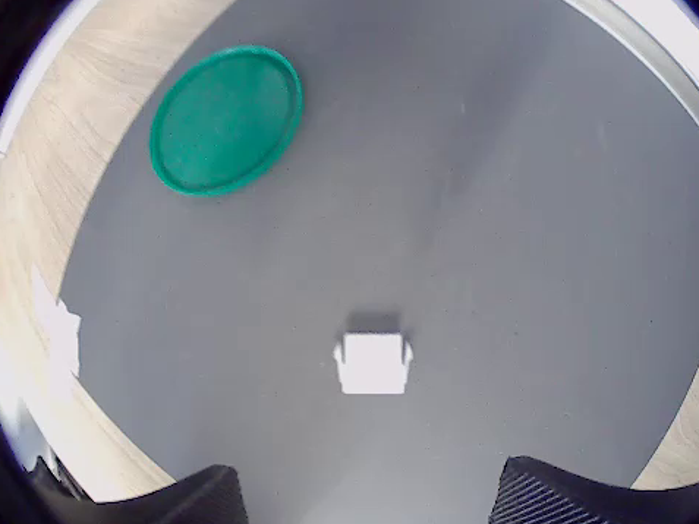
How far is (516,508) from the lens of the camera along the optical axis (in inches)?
2.58

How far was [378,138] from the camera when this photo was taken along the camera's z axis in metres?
0.18

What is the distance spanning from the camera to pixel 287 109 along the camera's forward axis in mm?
182

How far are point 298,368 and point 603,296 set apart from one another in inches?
5.83

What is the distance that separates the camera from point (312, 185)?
0.18m

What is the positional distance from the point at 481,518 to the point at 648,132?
245 millimetres

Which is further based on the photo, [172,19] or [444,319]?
[172,19]

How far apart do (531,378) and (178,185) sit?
0.629 ft

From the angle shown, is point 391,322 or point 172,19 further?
point 172,19

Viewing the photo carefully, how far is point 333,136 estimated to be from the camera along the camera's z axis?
18.2 centimetres

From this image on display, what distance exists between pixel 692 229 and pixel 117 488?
0.43 meters

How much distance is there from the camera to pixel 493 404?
6.63 inches

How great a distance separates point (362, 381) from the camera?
165 mm

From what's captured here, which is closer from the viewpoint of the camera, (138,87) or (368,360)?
(368,360)

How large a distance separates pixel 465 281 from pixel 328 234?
0.06m

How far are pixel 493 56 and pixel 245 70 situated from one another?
0.13m

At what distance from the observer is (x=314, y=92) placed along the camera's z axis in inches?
7.27

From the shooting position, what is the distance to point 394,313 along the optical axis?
17.5cm

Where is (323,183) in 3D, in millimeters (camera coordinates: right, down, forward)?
(-12, -34, 181)

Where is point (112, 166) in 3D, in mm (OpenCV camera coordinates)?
(-146, -58, 193)

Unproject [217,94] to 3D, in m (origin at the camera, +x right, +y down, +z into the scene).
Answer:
(-0.071, -0.088, 0.187)
